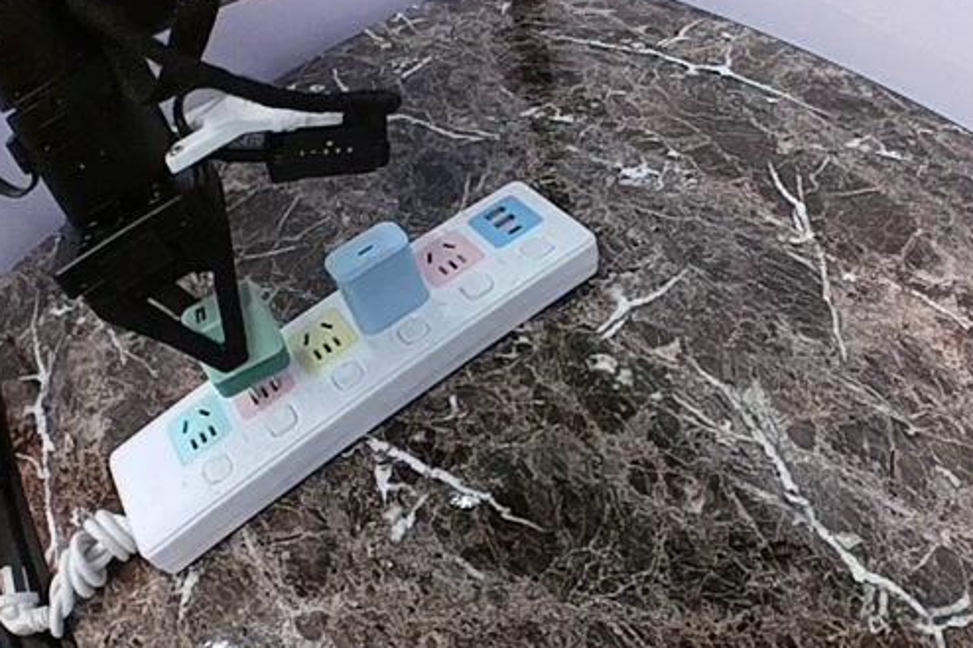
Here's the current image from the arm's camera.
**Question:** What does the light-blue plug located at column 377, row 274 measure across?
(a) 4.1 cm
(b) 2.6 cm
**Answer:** (a) 4.1 cm

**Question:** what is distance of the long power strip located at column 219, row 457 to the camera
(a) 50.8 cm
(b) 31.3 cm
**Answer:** (b) 31.3 cm

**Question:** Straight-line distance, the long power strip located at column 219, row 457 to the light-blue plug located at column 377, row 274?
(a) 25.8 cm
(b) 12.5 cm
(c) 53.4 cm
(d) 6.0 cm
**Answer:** (b) 12.5 cm

